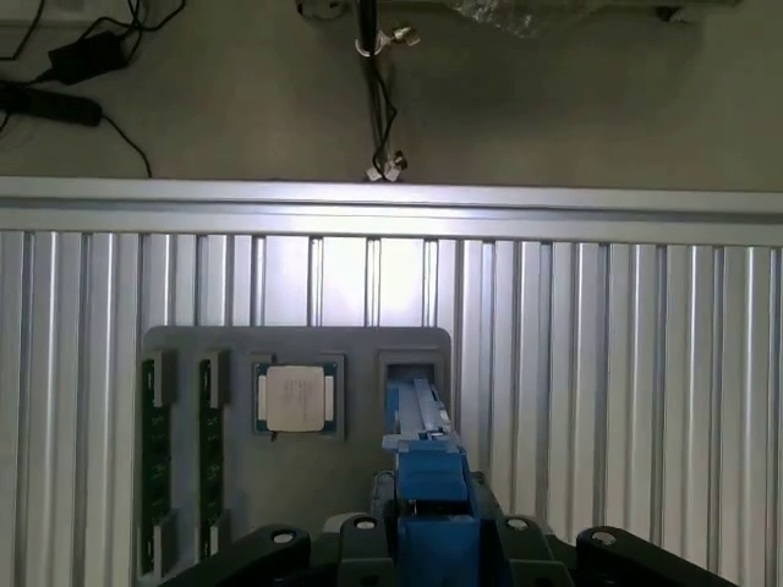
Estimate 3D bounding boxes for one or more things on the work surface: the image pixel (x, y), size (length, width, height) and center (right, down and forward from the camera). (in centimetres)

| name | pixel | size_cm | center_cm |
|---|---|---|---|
| gray plastic tray | [302, 481] | [20.0, 15.5, 2.8] | [-6.0, 9.5, 31.5] |

